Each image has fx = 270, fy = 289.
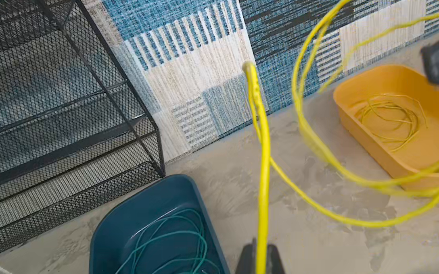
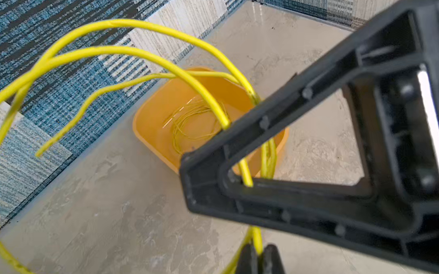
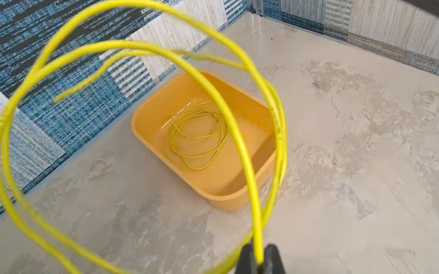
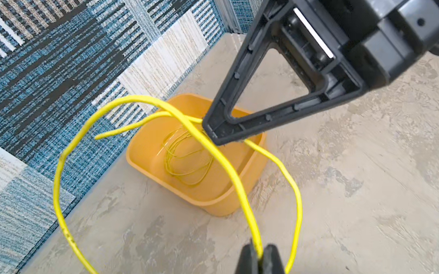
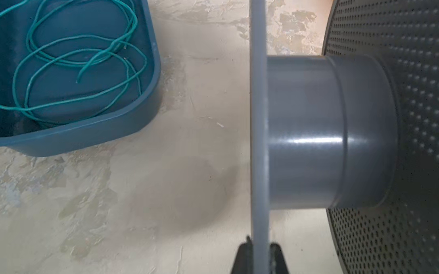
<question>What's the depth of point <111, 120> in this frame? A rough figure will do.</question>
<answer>Estimated at 253 mm.</answer>
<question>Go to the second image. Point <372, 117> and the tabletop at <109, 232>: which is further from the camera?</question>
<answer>Probably the tabletop at <109, 232>.</answer>
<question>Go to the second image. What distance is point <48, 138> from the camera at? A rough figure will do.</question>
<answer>The depth is 537 mm.</answer>
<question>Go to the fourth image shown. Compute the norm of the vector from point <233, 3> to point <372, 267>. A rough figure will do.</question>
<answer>It's about 683 mm.</answer>
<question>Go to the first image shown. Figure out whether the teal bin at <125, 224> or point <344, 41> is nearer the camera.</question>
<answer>The teal bin at <125, 224>, I think.</answer>
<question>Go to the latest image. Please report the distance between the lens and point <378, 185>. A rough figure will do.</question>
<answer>The depth is 109 mm.</answer>
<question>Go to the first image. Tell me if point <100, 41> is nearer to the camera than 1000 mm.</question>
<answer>yes</answer>
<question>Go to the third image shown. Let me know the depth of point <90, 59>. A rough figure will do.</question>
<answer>The depth is 524 mm.</answer>
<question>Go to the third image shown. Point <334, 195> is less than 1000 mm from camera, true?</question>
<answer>yes</answer>
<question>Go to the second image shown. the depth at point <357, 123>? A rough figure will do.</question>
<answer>It's 85 mm away.</answer>
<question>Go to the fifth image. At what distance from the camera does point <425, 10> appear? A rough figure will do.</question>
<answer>The camera is 81 mm from point <425, 10>.</answer>
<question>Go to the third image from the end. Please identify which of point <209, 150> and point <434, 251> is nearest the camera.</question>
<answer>Point <434, 251> is in front.</answer>
